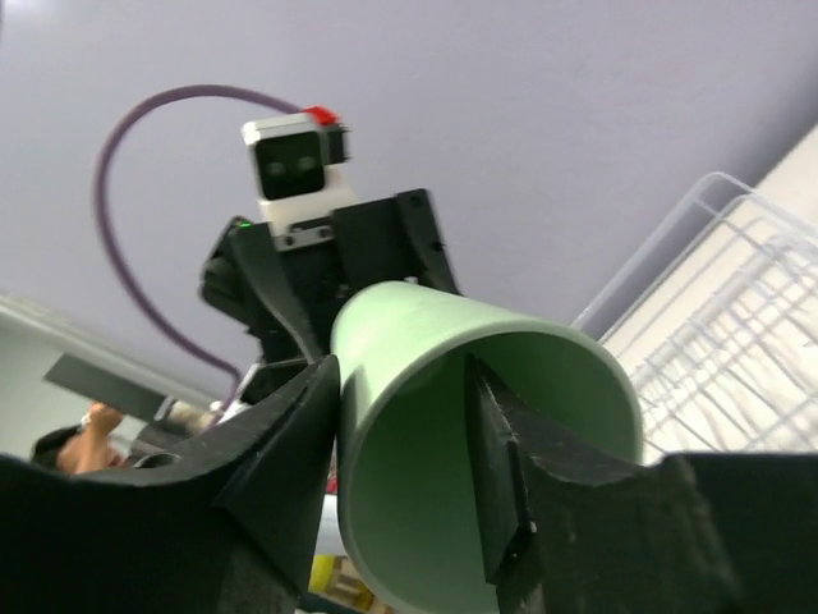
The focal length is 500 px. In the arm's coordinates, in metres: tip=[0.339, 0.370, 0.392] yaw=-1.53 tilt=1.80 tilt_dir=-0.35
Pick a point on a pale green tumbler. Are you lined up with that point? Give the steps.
Pale green tumbler: pixel (401, 335)
Going straight down, the gripper lands at: (401, 366)
Error right in the picture ≈ 0.014 m
Error up in the picture ≈ -0.011 m (measured parallel to the ground, though from here the point appears above the landing spot)
Picture right, in the arm's axes = (cos(yaw), sin(yaw)) = (cos(-1.53), sin(-1.53)) = (0.041, -0.999)
Picture up, in the arm's axes = (-sin(yaw), cos(yaw)) = (0.999, 0.041)
Move = error right * picture right + error up * picture up = 0.014 * (0.041, -0.999) + (-0.011) * (0.999, 0.041) = (-0.010, -0.014) m
Goal = tip + move = (0.339, 0.370) + (-0.010, -0.014) = (0.329, 0.356) m
Length of the move = sqrt((-0.010)^2 + (-0.014)^2) = 0.017 m
Lined up (within 0.02 m)? 0.017 < 0.02, so yes
